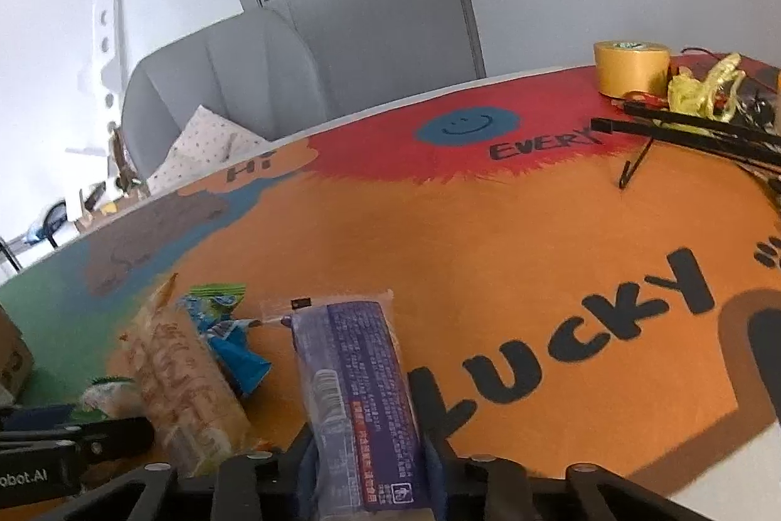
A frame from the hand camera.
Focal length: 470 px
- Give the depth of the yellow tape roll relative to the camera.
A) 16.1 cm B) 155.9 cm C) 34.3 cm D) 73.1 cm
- C) 34.3 cm
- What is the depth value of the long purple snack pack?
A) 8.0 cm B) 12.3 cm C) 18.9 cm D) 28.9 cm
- B) 12.3 cm
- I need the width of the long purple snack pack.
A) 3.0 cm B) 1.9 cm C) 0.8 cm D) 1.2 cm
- A) 3.0 cm
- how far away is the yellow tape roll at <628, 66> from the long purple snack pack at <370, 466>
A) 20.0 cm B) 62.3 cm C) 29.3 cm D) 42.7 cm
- D) 42.7 cm
